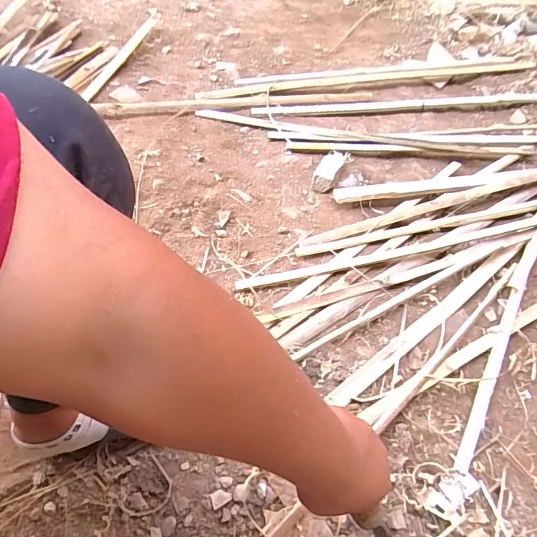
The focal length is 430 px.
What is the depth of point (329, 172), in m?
0.858
